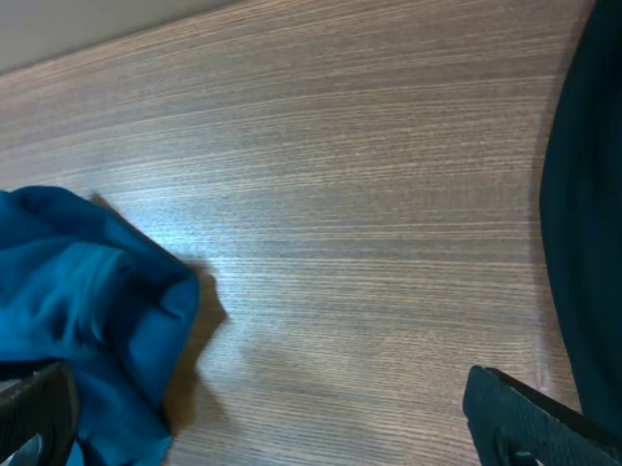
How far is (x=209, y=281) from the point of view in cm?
34.4

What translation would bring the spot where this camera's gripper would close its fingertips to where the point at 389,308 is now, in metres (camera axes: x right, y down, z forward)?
(0.061, 0.018, 0.201)

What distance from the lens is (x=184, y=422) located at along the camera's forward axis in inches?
13.13

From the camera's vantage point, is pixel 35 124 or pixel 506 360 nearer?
pixel 506 360

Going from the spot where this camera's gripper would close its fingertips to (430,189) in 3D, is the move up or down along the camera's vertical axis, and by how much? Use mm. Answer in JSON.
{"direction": "up", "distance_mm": 65}

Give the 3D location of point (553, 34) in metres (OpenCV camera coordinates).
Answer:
(0.160, -0.132, 0.288)

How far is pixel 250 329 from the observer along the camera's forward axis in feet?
1.072

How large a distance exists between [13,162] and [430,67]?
44.5 cm

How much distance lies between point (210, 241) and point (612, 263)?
0.899 ft

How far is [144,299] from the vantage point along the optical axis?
13.22 inches

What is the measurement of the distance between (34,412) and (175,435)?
29.8cm

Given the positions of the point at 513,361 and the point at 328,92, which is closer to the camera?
the point at 513,361

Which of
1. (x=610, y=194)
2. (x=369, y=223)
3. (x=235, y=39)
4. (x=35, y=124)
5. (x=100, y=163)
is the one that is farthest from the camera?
(x=35, y=124)

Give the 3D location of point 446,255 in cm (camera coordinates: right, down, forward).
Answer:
(9.0, 1.5, 28.9)

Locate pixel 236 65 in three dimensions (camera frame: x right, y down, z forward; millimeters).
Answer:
(-66, -148, 366)

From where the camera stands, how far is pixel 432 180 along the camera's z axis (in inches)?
11.78

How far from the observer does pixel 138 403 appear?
31.6 cm

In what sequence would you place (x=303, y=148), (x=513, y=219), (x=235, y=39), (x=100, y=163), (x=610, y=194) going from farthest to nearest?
(x=100, y=163), (x=235, y=39), (x=303, y=148), (x=513, y=219), (x=610, y=194)

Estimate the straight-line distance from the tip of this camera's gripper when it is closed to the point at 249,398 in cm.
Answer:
24.6

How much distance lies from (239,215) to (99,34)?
0.255 m

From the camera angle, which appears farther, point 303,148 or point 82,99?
point 82,99

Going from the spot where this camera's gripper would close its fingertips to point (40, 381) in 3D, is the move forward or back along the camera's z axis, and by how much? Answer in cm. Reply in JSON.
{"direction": "back", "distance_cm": 1.8}

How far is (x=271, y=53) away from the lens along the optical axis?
356 millimetres

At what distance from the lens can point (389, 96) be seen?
31.7 cm

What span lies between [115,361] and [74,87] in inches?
11.76

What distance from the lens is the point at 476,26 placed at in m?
0.304

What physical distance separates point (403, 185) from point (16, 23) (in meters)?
0.402
